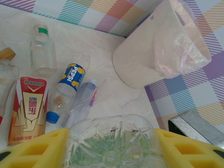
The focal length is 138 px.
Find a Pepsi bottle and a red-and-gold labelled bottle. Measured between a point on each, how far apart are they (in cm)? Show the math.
Pepsi bottle: pixel (70, 82), depth ~ 36.3 cm
Red-and-gold labelled bottle: pixel (27, 109), depth ~ 27.2 cm
Gap in the image plane ~ 8.1 cm
Depth gap = 36.3 - 27.2 = 9.1 cm
Distance = sqrt(gap in the image plane**2 + depth gap**2) = sqrt(8.1**2 + 9.1**2) = 12.2 cm
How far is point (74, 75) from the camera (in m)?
0.381
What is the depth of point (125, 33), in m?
0.753
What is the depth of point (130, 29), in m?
0.736
